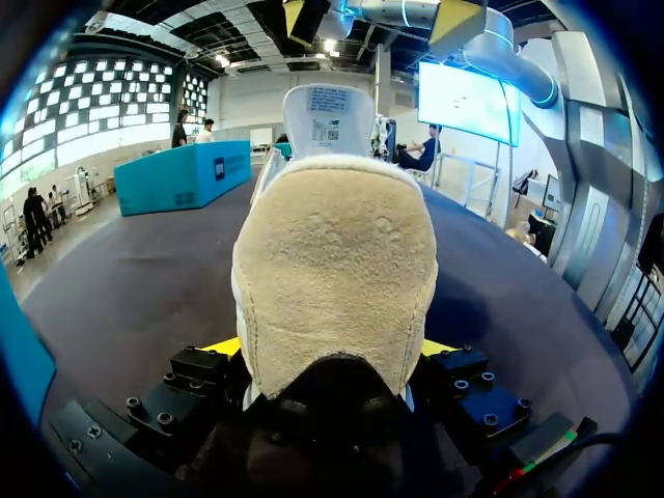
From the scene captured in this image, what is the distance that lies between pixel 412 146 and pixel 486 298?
3.534 metres

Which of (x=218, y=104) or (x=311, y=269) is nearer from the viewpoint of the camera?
(x=311, y=269)

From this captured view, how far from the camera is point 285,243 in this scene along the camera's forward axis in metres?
0.060

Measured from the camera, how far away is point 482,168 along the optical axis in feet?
8.616

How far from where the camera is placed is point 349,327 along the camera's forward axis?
62mm

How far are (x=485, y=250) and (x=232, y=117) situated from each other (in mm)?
6888

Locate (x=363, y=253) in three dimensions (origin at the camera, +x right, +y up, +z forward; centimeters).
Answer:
(0.9, 0.0, 6.0)

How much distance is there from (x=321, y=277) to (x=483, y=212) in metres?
3.746

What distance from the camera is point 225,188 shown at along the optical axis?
20.04 inches

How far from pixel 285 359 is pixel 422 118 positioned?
216.5cm

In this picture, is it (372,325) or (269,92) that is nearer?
(372,325)

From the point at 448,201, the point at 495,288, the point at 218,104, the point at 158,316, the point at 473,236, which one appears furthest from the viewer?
the point at 218,104

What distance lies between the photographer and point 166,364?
0.104 metres

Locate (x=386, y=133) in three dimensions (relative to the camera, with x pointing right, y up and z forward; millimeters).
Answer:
(1042, 2243, 3544)

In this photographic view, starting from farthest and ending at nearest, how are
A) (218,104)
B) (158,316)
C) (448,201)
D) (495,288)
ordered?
1. (218,104)
2. (448,201)
3. (495,288)
4. (158,316)

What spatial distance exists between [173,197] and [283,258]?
1.566 ft

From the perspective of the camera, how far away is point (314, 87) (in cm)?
13.3

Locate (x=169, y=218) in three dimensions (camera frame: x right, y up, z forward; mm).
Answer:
(-327, 73, 355)

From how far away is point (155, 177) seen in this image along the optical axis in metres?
0.353

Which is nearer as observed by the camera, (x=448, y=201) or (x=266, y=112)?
(x=448, y=201)

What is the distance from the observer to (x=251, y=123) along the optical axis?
520.4cm

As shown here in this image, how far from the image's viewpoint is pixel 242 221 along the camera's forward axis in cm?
33.7

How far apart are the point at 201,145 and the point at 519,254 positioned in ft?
2.107
